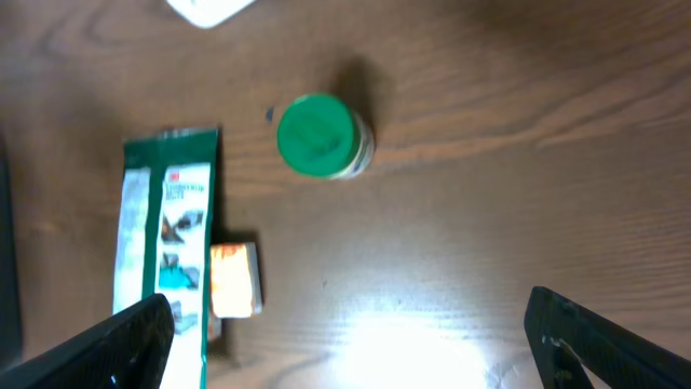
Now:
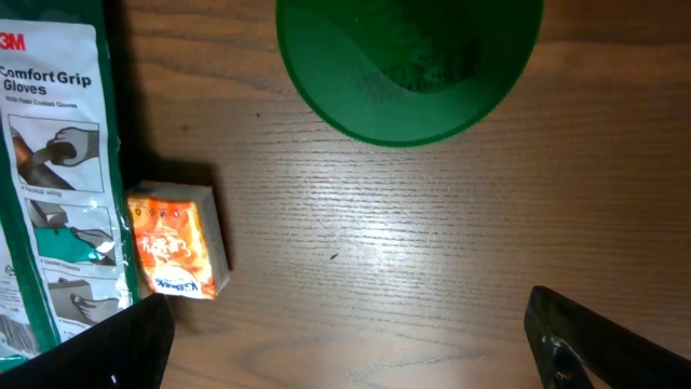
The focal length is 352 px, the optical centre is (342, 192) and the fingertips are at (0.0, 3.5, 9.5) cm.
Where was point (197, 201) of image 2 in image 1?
[246, 245]
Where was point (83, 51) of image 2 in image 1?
[203, 174]
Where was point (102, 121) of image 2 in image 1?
[205, 207]
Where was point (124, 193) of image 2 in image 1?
[209, 245]
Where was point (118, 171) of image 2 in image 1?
[209, 232]
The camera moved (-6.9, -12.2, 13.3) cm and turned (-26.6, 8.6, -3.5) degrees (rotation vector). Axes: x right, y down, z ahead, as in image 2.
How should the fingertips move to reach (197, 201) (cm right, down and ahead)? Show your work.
Same point in image 1: (246, 245)
Lens distortion: small
Corrected for the turn = (246, 245) rotated by (26.6, -8.6, 3.5) degrees = (182, 67)
Disparity in y = 67 - 201 = -134 px
Pixels from centre = 67 - 192 = -125 px
Depth = (focal length * move down - pixels from centre * move ahead) / disparity = (352 * (-12.2) - (-125) * 13.3) / (-134) = (-4294.4 - (-1662.5)) / (-134) = -2631.9 / (-134) = 19.6 cm
Right of the camera = (x - centre x) * depth / focal length = (197 - 342) * 19.6 / 352 = -8.1 cm
Down from the camera = (y - centre y) * depth / focal length = (201 - 192) * 19.6 / 352 = 0.5 cm
From the fingertips = (right, down, depth) - fingertips = (-8.1, 0.5, 19.6) - (0.0, 3.5, 9.5) = (-8.1, -3.0, 10.1) cm
Between the fingers? no
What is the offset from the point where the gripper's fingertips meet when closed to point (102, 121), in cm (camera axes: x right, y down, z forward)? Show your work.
Same point in image 1: (205, 207)
Lens distortion: small
Corrected for the turn = (205, 207) rotated by (26.6, -8.6, 3.5) degrees = (125, 15)
Disparity in y = 15 - 121 = -106 px
Pixels from centre = 15 - 192 = -177 px
Depth = (focal length * move down - pixels from centre * move ahead) / disparity = (352 * (-12.2) - (-177) * 13.3) / (-106) = (-4294.4 - (-2354.1)) / (-106) = -1940.3 / (-106) = 18.3 cm
Right of the camera: about -12.7 cm
Down from the camera: about -3.8 cm
From the fingertips = (right, down, depth) - fingertips = (-12.7, -3.8, 18.3) - (0.0, 3.5, 9.5) = (-12.7, -7.3, 8.8) cm
Between the fingers? no
